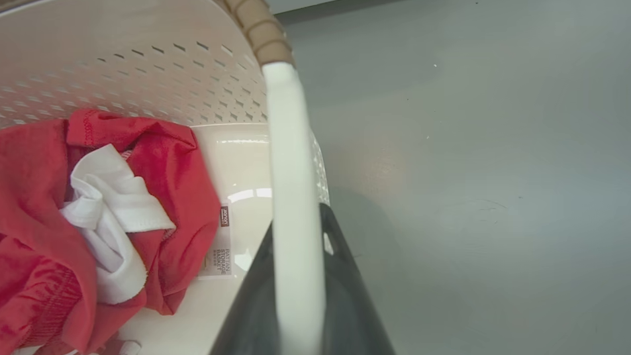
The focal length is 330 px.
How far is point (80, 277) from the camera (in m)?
0.168
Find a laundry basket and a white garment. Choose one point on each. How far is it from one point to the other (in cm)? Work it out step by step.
Laundry basket: pixel (124, 28), depth ≈ 14.4 cm
White garment: pixel (112, 208), depth ≈ 19.1 cm
Offset in the image plane ≈ 8.9 cm
Depth offset = 19.1 - 14.4 = 4.7 cm
Straight-line distance = √(offset in the image plane² + depth offset²) = √(8.9² + 4.7²) = 10.1 cm
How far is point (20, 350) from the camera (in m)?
0.164
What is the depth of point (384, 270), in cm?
35.3
